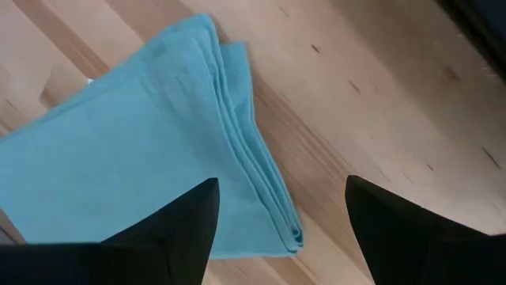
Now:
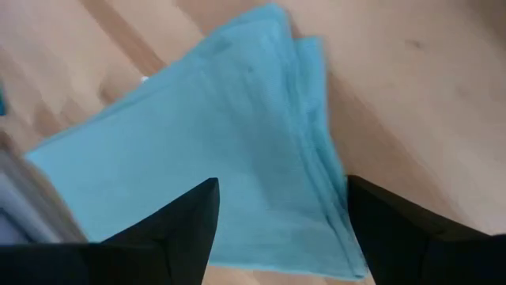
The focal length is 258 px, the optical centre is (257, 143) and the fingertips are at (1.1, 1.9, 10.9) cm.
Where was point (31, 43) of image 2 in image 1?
out of view
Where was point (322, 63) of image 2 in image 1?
[247, 64]
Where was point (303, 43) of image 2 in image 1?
[230, 48]
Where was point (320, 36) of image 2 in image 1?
[244, 41]
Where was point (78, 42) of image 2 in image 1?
[17, 46]
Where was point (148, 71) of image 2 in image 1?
[92, 74]
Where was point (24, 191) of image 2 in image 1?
out of view
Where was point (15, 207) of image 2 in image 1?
out of view
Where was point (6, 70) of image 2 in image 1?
out of view
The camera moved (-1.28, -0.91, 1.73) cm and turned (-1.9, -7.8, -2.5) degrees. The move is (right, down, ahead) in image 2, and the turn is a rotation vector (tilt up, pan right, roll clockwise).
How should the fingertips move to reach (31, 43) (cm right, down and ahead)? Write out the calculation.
Match in image 1: out of view, so can't triangulate
Depth ≈ 17.2 cm
Right of the camera ≈ -15.3 cm
Down from the camera ≈ -6.8 cm
Offset = (right, down, depth) - fingertips = (-15.3, -6.8, 17.2) - (1.1, 1.9, 10.9) = (-16.4, -8.7, 6.3) cm
If I closed now, would that point be between the fingertips? no
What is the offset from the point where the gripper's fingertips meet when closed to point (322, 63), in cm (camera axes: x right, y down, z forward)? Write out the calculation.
Match in image 1: (247, 64)
Lens distortion: small
With the camera's turn undone = (247, 64) rotated by (1.9, 7.8, 2.5) degrees = (286, 55)
Disparity in x = 286 - 322 = -36 px
Pixels from centre = 286 - 257 = 29 px
Depth = (focal length * move right - pixels from centre * move ahead) / disparity = (258 * (-1.28) - 29 * 1.73) / (-36) = (-330.24 - 50.17) / (-36) = -380.41 / (-36) = 10.6 cm
Right of the camera = (x - centre x) * depth / focal length = (322 - 257) * 10.6 / 258 = 2.7 cm
Down from the camera = (y - centre y) * depth / focal length = (63 - 143) * 10.6 / 258 = -3.3 cm
Offset = (right, down, depth) - fingertips = (2.7, -3.3, 10.6) - (1.1, 1.9, 10.9) = (1.6, -5.2, -0.3) cm
If I closed now, would that point be between the fingertips? no
